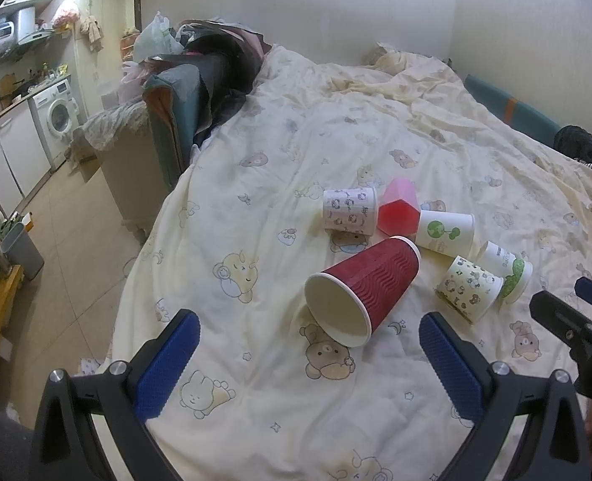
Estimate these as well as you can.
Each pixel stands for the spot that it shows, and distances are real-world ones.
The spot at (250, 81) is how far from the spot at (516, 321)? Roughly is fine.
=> about 118 cm
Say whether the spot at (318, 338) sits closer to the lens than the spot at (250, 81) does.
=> yes
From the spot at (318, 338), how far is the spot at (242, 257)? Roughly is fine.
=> about 13 cm
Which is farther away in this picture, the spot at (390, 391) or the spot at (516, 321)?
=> the spot at (516, 321)
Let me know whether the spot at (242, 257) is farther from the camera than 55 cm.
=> no
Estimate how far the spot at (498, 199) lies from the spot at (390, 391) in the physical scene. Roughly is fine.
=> about 48 cm
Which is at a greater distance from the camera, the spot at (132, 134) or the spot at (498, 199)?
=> the spot at (132, 134)
